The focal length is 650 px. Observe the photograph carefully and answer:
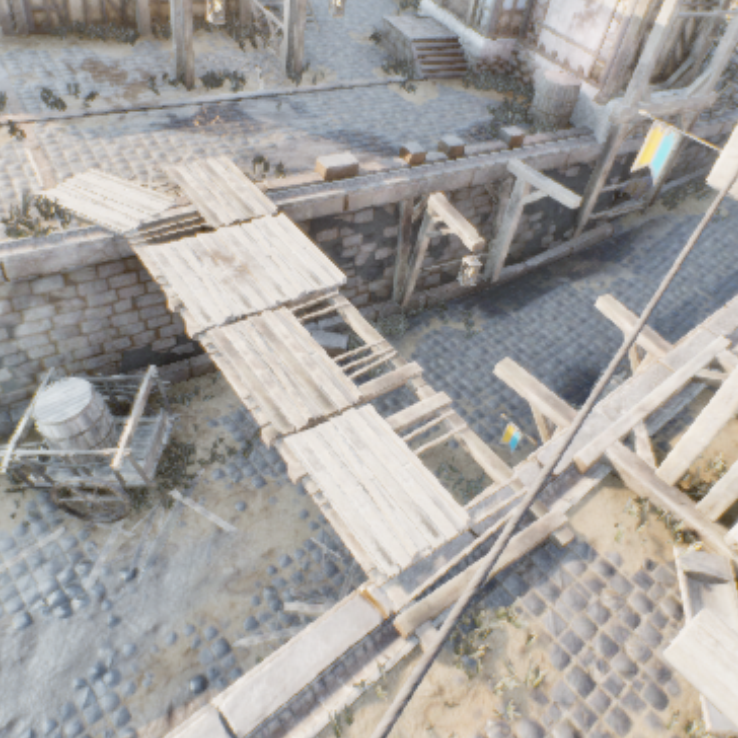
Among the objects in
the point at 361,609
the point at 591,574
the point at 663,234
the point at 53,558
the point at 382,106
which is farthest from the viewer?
the point at 663,234

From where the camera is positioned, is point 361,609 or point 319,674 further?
point 361,609

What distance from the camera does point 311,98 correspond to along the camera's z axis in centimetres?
1497

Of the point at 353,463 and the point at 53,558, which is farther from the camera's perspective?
the point at 53,558

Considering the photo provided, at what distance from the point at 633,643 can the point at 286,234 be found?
7.54 meters

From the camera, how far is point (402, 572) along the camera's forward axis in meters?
6.99

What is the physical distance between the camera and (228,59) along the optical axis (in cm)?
1582

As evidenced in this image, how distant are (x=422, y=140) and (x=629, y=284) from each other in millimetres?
6645

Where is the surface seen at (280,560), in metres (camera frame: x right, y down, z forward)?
(-1.42, 3.05, 10.55)

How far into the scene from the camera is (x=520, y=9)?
16.4 m

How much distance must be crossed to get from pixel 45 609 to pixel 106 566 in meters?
0.96

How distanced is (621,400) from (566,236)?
8.87 m

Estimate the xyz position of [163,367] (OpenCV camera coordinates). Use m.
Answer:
(-3.96, -0.05, 12.45)

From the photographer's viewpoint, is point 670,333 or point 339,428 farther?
point 670,333

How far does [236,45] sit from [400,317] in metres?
8.59

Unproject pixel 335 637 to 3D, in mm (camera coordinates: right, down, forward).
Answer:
(-329, 2593, 6423)

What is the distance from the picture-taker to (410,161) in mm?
13069

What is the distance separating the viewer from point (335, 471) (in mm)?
7605

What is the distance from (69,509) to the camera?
10347 millimetres

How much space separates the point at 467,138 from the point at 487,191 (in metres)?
1.34

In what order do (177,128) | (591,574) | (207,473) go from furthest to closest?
1. (177,128)
2. (207,473)
3. (591,574)

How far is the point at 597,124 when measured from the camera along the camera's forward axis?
15.4 meters

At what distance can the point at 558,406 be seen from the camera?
29.6 ft
